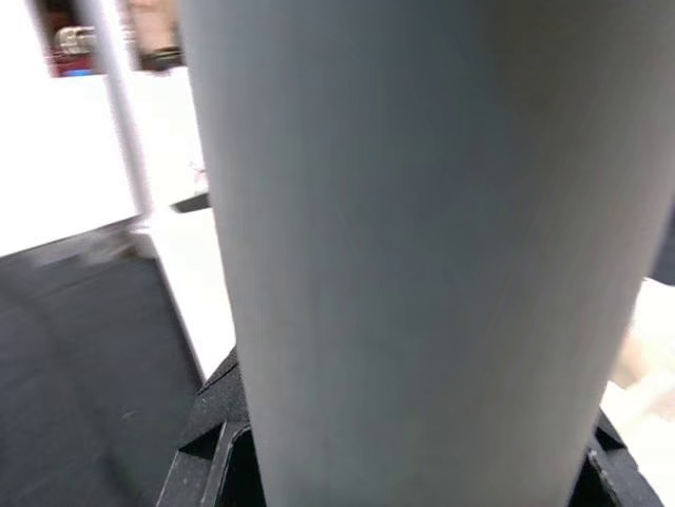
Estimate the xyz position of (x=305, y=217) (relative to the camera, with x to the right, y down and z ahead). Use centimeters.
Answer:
(-0.4, -0.4, 4.5)

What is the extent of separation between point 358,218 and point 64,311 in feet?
1.686

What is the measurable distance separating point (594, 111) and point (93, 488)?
32.6 cm

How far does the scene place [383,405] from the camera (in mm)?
52

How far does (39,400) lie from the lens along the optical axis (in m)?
0.337

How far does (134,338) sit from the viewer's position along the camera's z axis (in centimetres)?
39.9

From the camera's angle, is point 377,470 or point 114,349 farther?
point 114,349

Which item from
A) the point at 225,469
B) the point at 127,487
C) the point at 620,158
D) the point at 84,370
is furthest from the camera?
the point at 84,370

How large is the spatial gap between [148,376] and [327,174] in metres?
0.363

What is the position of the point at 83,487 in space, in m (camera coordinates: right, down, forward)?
(-0.159, 0.146, 0.263)

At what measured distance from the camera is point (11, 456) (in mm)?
289

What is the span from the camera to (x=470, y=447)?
5.3 cm

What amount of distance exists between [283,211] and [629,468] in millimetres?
63

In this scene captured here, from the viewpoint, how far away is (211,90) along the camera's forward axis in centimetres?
4.5

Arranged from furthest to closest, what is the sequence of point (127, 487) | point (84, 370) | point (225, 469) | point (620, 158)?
point (84, 370) > point (127, 487) > point (225, 469) > point (620, 158)

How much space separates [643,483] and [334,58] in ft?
0.235

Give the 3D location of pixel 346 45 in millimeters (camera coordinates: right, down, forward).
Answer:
(1, -19, 38)

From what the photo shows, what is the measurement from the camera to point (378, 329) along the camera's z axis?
0.048 m

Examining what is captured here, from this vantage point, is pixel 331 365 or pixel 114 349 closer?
pixel 331 365

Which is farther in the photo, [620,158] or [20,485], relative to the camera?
[20,485]

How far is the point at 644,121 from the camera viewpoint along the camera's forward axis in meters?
0.041

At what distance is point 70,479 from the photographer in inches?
10.62
